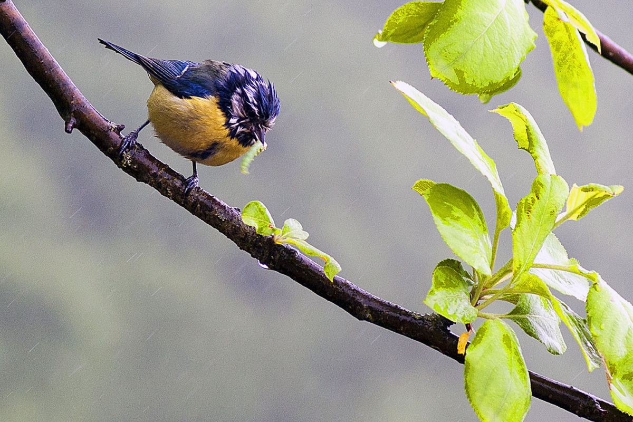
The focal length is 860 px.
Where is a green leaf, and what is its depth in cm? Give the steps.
Location: (461, 145)
Endpoints: (399, 81), (511, 213)
Size in the image = √((511 − 399)² + (213 − 81)²) = 173 px
Actual size ≈ 8.2 cm
Distance = focal length × actual size / size in the image = 860 × 8.2 / 173 = 40.8 cm
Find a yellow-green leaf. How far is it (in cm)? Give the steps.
Location: (571, 67)
Endpoints: (552, 8), (588, 124)
Size in the image = √((588 − 552)² + (124 − 8)²) = 121 px
Actual size ≈ 5.3 cm
Distance = focal length × actual size / size in the image = 860 × 5.3 / 121 = 37.7 cm
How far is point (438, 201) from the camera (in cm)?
42.2
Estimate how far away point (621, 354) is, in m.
0.399
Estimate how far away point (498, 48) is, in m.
0.378
